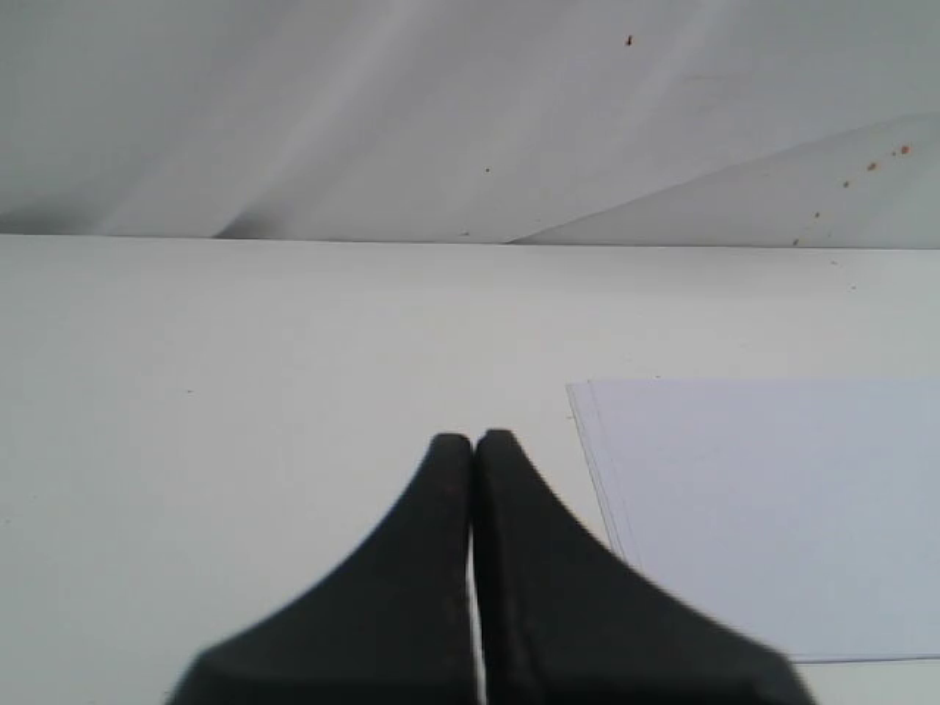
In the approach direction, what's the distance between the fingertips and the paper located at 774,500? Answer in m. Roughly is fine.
Roughly 0.25 metres ahead of the tips.
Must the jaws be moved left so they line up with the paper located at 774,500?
nope
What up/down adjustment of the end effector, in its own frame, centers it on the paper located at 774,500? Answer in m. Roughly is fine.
Shift 0.17 metres down.
